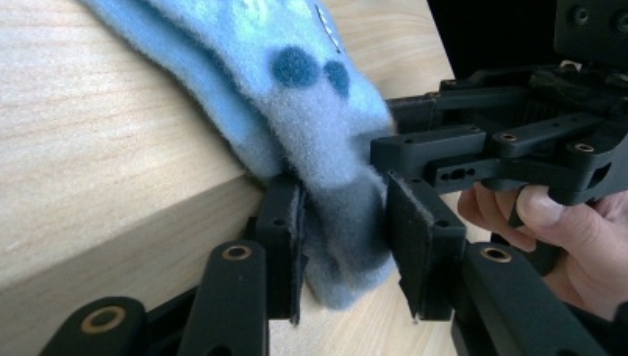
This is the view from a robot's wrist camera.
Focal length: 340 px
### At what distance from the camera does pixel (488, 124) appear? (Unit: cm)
15.4 centimeters

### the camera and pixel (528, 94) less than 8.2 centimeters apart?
no

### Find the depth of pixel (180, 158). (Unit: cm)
8.8 centimeters

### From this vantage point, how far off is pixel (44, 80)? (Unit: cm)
6.8 centimeters

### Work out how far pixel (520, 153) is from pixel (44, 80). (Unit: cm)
13.4 centimeters

